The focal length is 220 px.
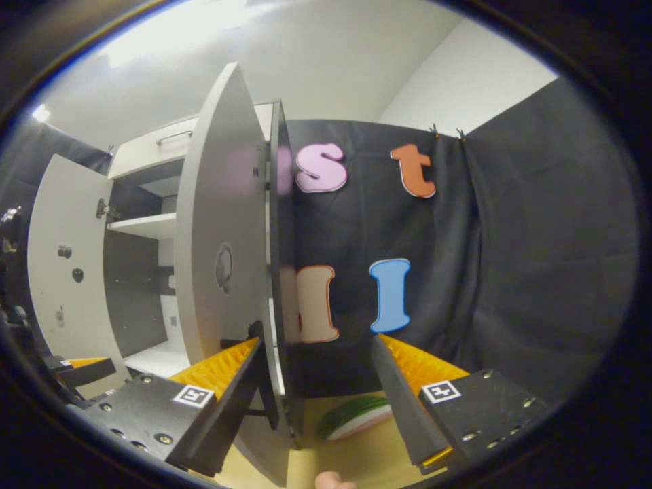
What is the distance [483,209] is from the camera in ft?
2.495

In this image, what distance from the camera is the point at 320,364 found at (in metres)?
0.678

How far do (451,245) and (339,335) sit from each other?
58.2 cm

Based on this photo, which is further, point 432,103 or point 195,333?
point 432,103

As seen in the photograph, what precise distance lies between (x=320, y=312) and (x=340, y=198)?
0.466 metres

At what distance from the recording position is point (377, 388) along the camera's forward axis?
675 millimetres

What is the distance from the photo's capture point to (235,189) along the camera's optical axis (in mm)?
224

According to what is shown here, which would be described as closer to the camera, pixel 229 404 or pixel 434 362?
pixel 229 404

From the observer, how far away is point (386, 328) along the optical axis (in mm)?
723

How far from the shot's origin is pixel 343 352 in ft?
2.282

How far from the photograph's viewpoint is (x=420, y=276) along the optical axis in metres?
0.760

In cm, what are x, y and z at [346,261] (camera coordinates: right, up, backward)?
(7.0, -6.5, -74.7)

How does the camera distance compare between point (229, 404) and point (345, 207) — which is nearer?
point (229, 404)

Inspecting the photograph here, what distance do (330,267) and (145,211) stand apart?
27.22 inches

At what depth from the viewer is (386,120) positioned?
1.921 m

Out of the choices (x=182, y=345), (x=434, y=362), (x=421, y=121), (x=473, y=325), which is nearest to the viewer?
(x=434, y=362)

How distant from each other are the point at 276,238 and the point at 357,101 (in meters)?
2.264

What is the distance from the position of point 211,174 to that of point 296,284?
0.569m

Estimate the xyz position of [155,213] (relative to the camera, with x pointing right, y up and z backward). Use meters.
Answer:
(-0.612, 0.132, -0.603)

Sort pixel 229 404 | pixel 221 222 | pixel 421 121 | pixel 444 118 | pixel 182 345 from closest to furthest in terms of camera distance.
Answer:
pixel 229 404 < pixel 221 222 < pixel 182 345 < pixel 444 118 < pixel 421 121

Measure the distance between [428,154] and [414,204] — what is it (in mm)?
341

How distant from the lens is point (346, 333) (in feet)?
2.328

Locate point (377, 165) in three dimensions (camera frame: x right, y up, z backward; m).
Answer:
(0.213, 0.368, -0.826)
